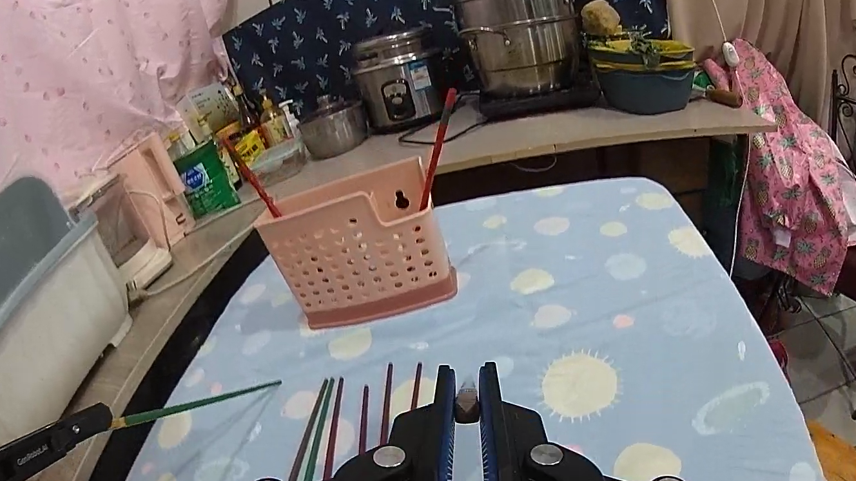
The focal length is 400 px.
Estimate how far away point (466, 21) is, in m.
0.770
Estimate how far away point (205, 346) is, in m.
0.481
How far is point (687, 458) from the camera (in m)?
0.227
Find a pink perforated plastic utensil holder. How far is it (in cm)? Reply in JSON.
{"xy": [353, 246], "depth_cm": 38.9}
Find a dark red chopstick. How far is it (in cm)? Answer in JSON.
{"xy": [450, 101], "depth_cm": 37.2}
